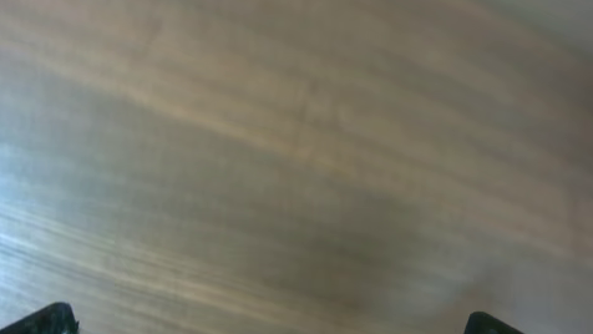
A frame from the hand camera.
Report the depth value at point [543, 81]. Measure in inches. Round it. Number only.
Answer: 24
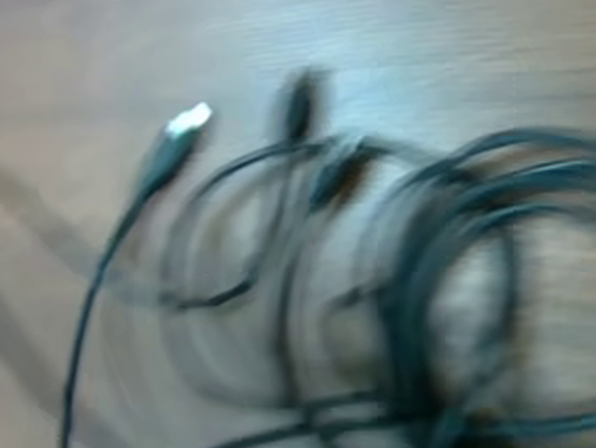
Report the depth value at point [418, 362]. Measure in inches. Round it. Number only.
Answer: 8
